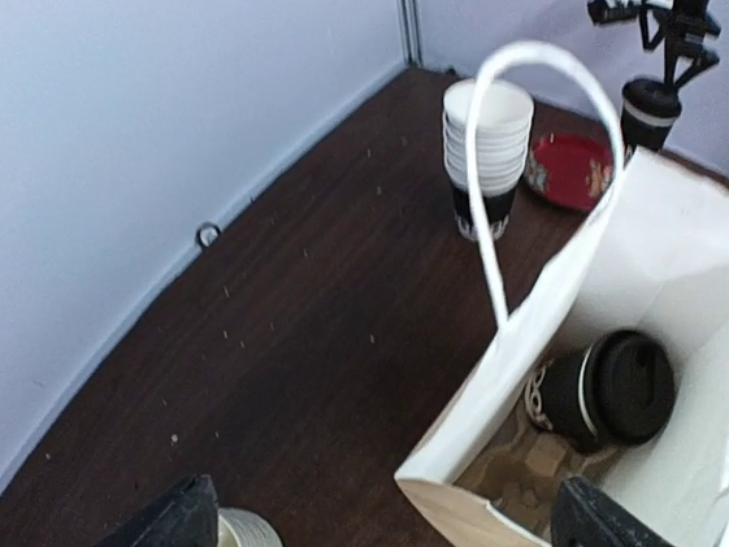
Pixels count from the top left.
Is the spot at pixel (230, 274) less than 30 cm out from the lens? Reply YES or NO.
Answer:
NO
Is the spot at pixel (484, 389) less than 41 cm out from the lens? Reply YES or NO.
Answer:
YES
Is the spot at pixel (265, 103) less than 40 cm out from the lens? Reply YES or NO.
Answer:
NO
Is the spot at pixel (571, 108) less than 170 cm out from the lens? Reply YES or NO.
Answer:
YES
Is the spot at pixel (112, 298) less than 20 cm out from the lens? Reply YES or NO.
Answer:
NO
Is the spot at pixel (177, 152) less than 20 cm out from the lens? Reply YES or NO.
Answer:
NO
